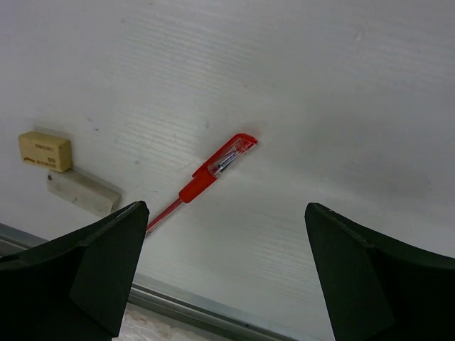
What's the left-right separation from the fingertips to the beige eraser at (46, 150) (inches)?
About 5.0 inches to the left, I think.

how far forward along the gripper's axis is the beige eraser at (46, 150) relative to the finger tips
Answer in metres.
About 0.055 metres along the axis.

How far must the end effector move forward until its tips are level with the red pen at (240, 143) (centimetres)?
4.0 centimetres ahead.

